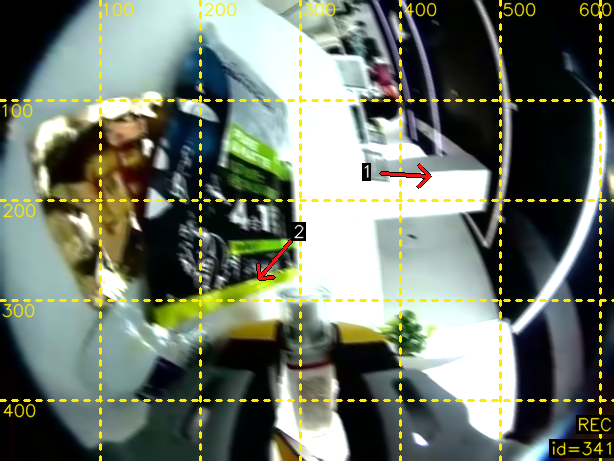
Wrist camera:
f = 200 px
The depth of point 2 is 12 centimeters.
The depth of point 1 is 242 centimeters.
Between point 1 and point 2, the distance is 296 centimeters.
